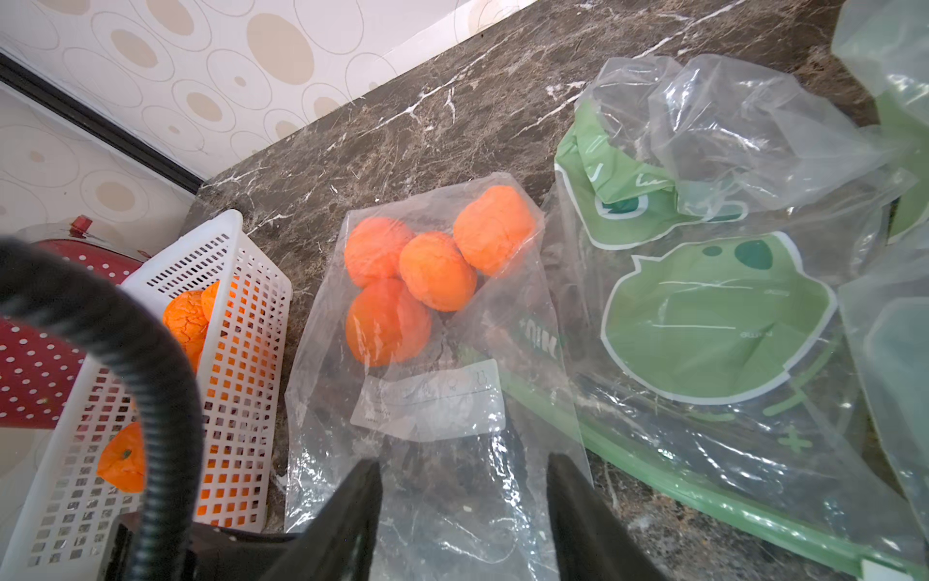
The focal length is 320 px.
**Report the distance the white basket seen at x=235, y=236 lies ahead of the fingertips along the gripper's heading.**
around 10.6 in

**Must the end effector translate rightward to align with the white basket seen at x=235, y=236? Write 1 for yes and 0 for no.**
0

